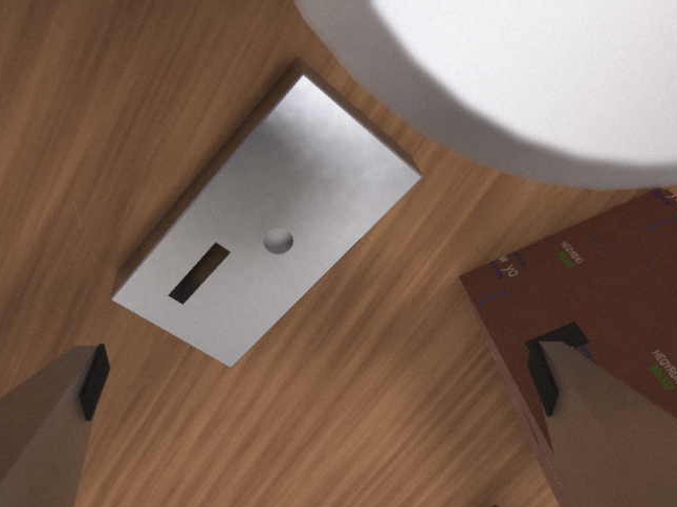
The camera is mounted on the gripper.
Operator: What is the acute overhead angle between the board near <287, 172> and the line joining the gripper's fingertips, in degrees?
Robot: 48°.
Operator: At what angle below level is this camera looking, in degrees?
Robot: 58°.
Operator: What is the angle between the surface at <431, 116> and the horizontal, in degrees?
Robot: 45°.
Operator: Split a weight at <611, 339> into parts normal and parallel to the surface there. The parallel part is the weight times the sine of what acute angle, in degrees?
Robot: 90°.
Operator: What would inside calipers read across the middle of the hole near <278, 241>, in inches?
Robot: 0.3 in.
